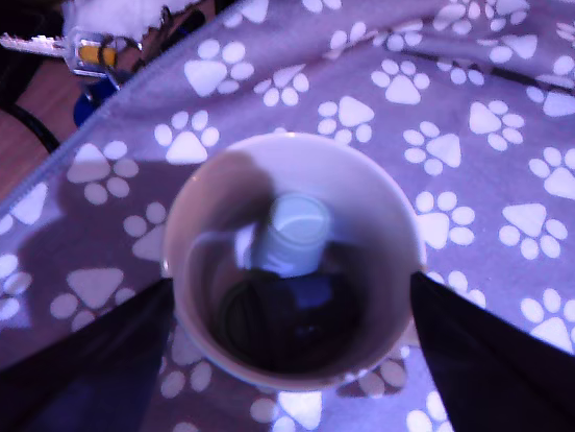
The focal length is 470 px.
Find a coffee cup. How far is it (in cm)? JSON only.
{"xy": [294, 259], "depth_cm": 18.5}
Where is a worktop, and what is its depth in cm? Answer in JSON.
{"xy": [476, 88], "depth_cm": 27.4}
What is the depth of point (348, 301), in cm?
17.5
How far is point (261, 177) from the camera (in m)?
0.17
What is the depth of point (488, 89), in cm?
27.4
